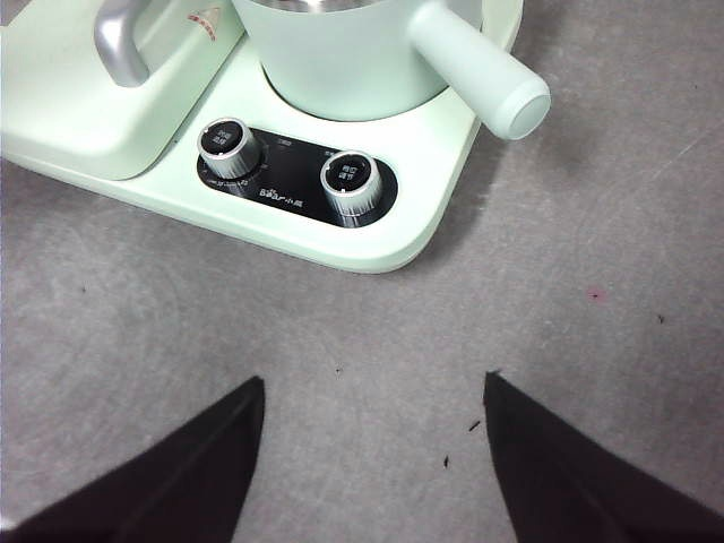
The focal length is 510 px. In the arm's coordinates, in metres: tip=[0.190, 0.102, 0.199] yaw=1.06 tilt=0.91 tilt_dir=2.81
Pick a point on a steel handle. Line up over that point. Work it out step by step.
Steel handle: pixel (117, 17)
Where the gripper would land: (442, 489)
Error right in the image ≈ -0.164 m
Error up in the image ≈ 0.243 m
Image right, in the arm's axes = (cos(yaw), sin(yaw)) = (cos(1.06), sin(1.06)) = (0.489, 0.872)
Image up, in the arm's axes = (-sin(yaw), cos(yaw)) = (-0.872, 0.489)
Move = error right * image right + error up * image up = -0.164 * (0.489, 0.872) + 0.243 * (-0.872, 0.489) = (-0.292, -0.024) m
Goal = tip + move = (0.190, 0.102) + (-0.292, -0.024) = (-0.102, 0.078) m
Distance to move = sqrt((-0.292)^2 + (-0.024)^2) = 0.293 m
Already lined up (within 0.02 m)? 0.293 >= 0.02, so no
